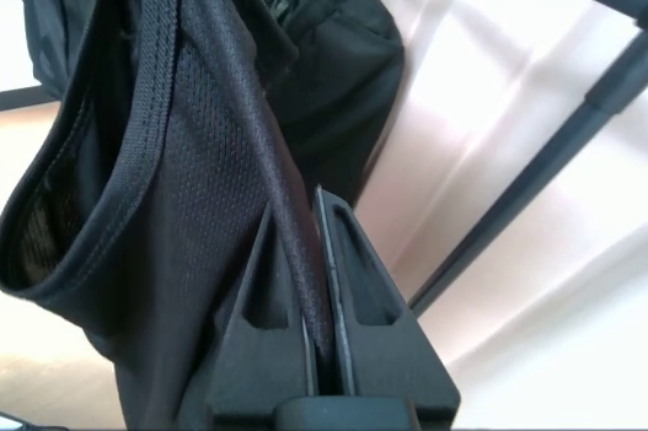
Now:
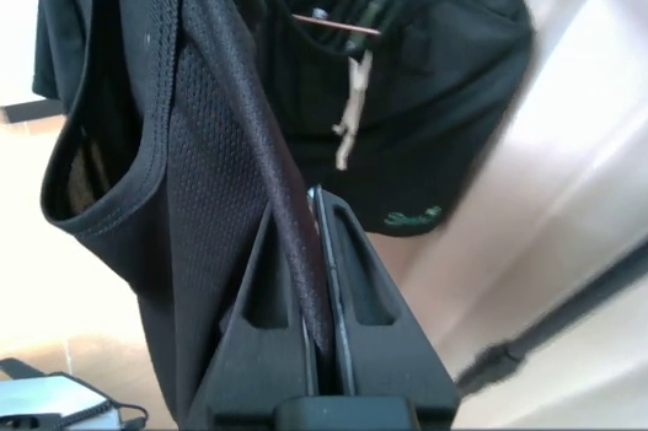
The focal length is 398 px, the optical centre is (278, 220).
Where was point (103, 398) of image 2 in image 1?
[19, 424]
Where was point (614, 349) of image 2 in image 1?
[488, 313]
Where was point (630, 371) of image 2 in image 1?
[500, 330]
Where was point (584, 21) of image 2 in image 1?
[442, 40]
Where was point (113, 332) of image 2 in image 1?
[30, 352]
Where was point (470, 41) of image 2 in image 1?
[353, 54]
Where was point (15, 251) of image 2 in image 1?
out of view
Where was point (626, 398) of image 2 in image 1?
[498, 353]
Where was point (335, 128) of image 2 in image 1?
hidden
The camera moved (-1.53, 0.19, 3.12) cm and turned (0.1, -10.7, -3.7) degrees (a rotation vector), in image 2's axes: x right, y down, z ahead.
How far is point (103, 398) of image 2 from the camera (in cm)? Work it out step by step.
Same point in image 1: (19, 424)
Lens distortion: small
With the camera's turn undone = (19, 424) rotated by (-0.1, 10.7, 3.7) degrees = (103, 392)
Shift in y = 392 - 398 = -6 px, too small to triangulate
Depth by eye ≈ 77.6 cm
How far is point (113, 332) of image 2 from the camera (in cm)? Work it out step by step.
Same point in image 1: (30, 352)
Lens distortion: small
With the camera's turn undone = (30, 352) rotated by (-0.1, 10.7, 3.7) degrees = (116, 328)
Shift in y = 328 - 332 = -4 px, too small to triangulate
Depth by eye ≈ 106.9 cm
